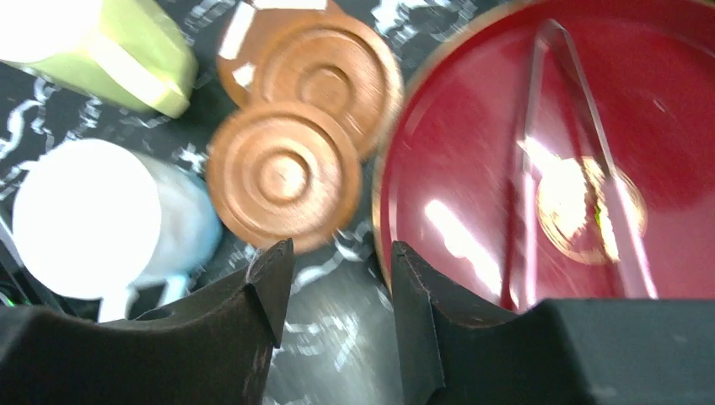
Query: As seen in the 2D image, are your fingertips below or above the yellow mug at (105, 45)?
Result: Below
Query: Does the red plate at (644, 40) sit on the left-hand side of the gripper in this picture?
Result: No
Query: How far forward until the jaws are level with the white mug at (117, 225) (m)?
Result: Around 0.039 m
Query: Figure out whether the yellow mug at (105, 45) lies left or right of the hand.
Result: Left
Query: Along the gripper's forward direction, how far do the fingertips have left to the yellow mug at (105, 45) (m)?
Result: Around 0.111 m
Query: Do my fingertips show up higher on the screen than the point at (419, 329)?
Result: Yes
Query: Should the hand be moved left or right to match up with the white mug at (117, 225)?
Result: Left
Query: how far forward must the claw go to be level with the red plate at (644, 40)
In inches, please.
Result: Around 6.8 in
